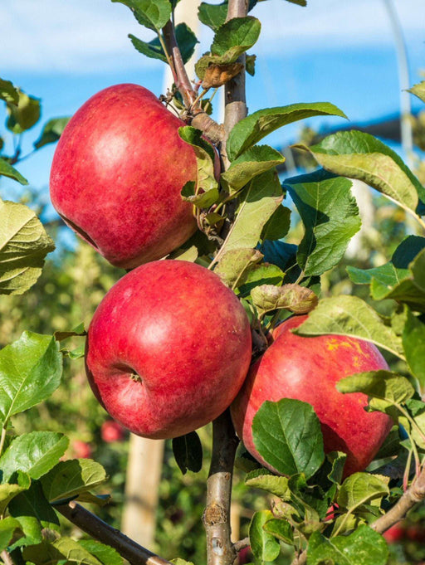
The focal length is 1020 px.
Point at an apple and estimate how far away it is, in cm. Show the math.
Location: (124, 177)
Edges: (111, 87), (138, 265)
Apparent size = √((138 - 111)² + (265 - 87)²) = 180 px
Actual size ≈ 8.3 cm
Depth = focal length · actual size / apparent size = 1020 · 8.3 / 180 = 47.0 cm
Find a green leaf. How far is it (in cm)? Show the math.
Location: (272, 124)
Edges: (227, 140), (332, 104)
Apparent size = √((332 - 227)² + (140 - 104)²) = 111 px
Actual size ≈ 4.8 cm
Depth = focal length · actual size / apparent size = 1020 · 4.8 / 111 = 44.1 cm
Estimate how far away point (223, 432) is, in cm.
48.1
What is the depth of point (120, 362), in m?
0.444
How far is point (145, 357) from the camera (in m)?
0.433
